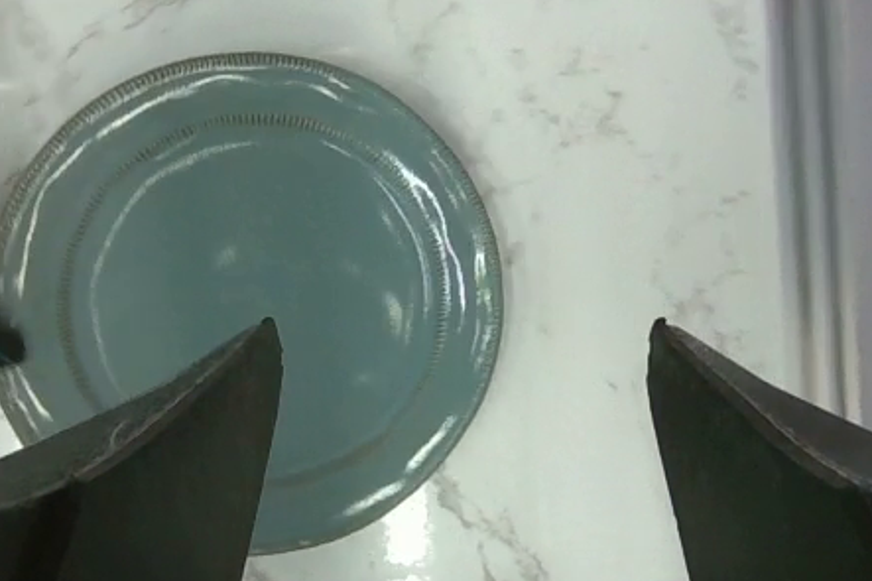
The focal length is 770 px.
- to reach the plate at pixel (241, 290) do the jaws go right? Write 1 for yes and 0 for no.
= 0
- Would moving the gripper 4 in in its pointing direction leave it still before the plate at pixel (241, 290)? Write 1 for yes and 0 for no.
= 1
